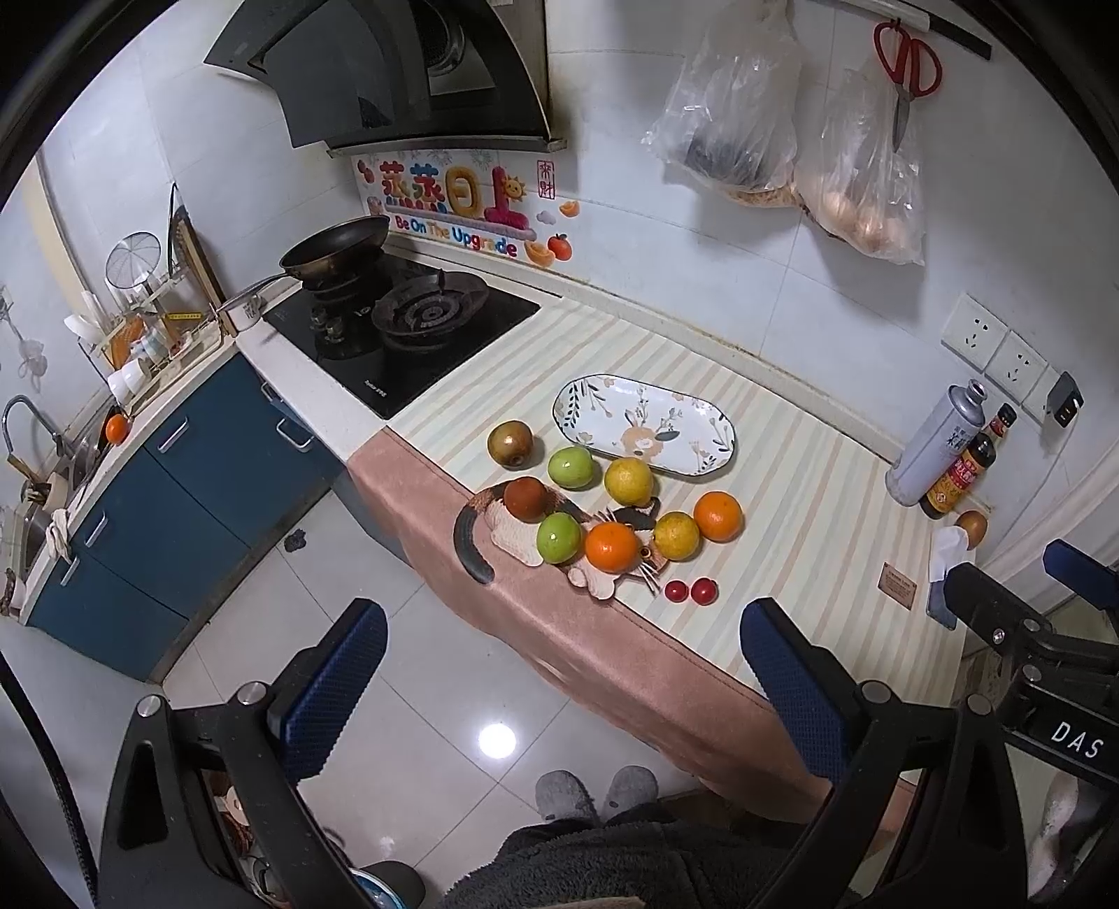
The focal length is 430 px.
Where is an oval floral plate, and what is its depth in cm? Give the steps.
Location: (612, 414)
Opposite edges: (555, 400), (733, 448)
Size in pixels = sqrt((733 - 555)**2 + (448 - 400)**2) = 184 px
True size ~ 28.2 cm
Depth = focal length * true size / size in pixels = 430 * 28.2 / 184 = 65.9 cm
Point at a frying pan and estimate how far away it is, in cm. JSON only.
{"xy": [332, 260], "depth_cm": 82.5}
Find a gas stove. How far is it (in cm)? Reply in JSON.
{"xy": [328, 323], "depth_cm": 80.9}
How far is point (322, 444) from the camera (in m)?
0.693
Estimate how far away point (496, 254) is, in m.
0.925
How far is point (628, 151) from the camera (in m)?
0.551
